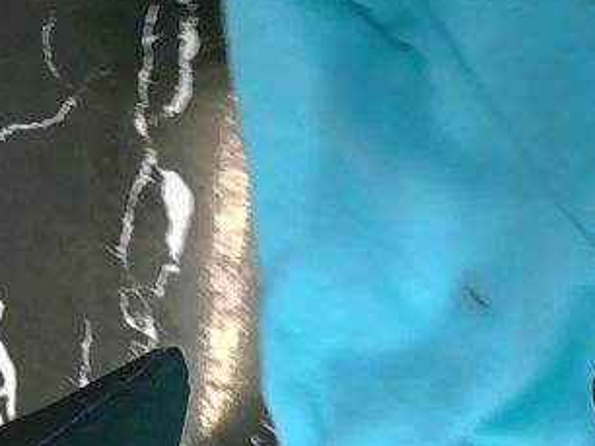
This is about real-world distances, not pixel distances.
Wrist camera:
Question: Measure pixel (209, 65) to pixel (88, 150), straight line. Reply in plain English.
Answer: That's roughly 4.5cm.

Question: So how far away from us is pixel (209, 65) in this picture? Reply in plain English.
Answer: Approximately 21.8cm.

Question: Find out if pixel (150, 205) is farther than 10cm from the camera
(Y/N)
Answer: Y

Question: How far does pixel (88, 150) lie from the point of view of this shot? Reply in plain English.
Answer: Roughly 23.1cm.

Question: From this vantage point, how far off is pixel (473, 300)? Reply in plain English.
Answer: Somewhere near 20.3cm.

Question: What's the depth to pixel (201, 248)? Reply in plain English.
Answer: Approximately 23.3cm.

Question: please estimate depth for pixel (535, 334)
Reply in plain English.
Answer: It's roughly 20.2cm from the lens.

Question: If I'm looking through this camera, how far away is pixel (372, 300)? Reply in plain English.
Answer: Roughly 21.2cm from the viewpoint.

